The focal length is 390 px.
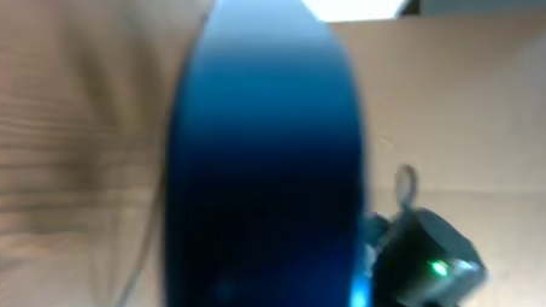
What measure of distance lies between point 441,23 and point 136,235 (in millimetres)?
852

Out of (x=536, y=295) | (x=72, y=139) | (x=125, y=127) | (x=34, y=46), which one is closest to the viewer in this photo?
(x=34, y=46)

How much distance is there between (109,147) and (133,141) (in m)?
0.046

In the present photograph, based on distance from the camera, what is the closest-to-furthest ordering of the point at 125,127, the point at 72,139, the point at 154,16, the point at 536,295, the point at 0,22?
the point at 0,22 < the point at 72,139 < the point at 125,127 < the point at 154,16 < the point at 536,295

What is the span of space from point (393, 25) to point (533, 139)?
15.89 inches

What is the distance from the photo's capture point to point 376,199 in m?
0.967

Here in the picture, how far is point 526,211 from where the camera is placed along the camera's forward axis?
3.038 feet

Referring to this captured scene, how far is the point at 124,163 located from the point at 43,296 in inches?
5.69

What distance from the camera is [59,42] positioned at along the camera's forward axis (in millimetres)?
267

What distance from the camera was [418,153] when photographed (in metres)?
0.950

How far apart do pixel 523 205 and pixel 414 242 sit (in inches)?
30.90

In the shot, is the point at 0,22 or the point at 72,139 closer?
the point at 0,22

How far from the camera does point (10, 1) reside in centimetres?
22.1

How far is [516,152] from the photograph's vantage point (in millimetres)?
920

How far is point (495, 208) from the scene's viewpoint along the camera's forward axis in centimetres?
93.4

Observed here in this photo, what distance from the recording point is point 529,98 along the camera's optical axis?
0.909m

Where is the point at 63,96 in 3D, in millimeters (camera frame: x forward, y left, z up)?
(271, 150, 40)

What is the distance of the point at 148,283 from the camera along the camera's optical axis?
418 millimetres

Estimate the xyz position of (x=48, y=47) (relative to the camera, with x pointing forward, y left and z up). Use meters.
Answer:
(0.255, 0.150, 0.071)

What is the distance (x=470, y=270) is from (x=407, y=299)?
49mm

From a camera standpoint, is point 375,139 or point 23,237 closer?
point 23,237

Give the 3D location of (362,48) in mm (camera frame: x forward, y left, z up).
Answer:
(974, -212, 250)
